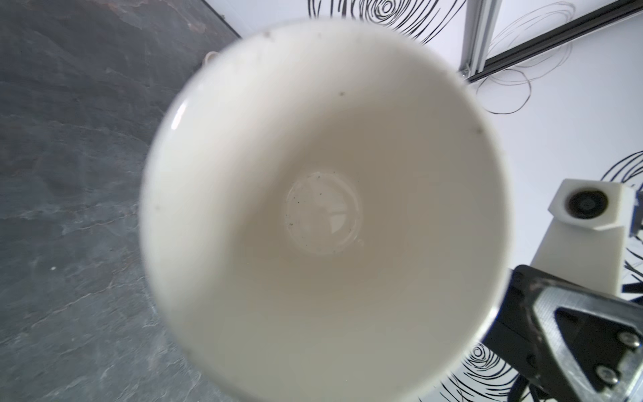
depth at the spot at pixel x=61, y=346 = 5 inches
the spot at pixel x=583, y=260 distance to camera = 6 inches
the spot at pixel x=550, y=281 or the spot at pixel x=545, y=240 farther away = The spot at pixel x=545, y=240
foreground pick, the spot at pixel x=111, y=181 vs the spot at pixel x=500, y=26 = The spot at pixel x=111, y=181
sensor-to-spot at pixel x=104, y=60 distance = 8 inches
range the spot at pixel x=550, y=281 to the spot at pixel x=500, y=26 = 26 inches
